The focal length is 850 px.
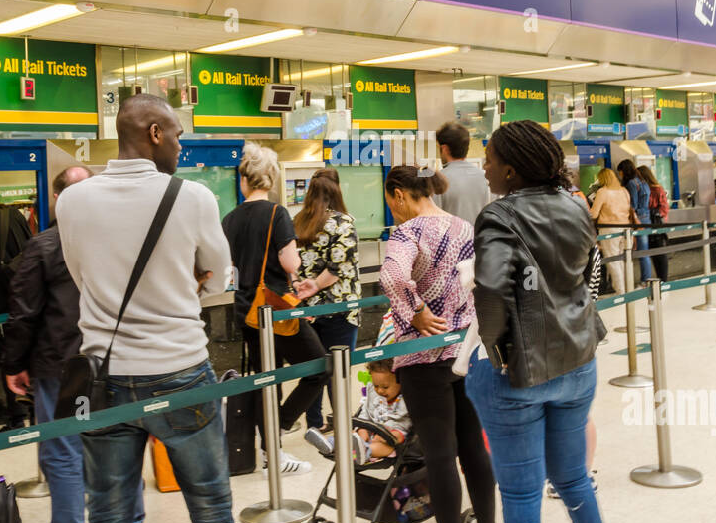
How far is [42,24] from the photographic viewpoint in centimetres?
559

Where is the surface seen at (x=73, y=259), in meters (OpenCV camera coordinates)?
(-0.75, -0.01, 2.29)

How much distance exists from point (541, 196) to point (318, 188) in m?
2.07

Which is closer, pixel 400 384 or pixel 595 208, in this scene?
pixel 400 384

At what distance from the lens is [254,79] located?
7494 millimetres

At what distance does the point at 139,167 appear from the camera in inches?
87.7

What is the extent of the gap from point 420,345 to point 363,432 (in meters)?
0.73

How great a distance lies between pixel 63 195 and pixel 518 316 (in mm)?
1257

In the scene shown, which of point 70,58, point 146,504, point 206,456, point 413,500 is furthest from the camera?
point 70,58

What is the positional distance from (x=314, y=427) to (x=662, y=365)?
1.86 m

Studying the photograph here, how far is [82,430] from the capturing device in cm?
218

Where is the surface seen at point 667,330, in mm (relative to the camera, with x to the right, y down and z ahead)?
(2782, 616, 7640)

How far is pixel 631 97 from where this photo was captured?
12219 millimetres

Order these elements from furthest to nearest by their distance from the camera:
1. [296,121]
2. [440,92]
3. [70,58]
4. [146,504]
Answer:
[440,92] > [296,121] > [70,58] > [146,504]

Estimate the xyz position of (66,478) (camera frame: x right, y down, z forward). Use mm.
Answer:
(-1104, 819, 3338)

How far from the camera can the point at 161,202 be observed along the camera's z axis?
2.20 m

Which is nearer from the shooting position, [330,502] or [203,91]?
[330,502]

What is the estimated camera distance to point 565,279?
8.03ft

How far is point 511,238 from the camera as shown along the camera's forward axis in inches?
93.4

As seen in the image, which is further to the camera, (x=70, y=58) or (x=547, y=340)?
(x=70, y=58)

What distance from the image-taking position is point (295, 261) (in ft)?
13.7

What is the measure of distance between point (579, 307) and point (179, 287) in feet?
3.76

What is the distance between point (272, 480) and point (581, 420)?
1653 mm
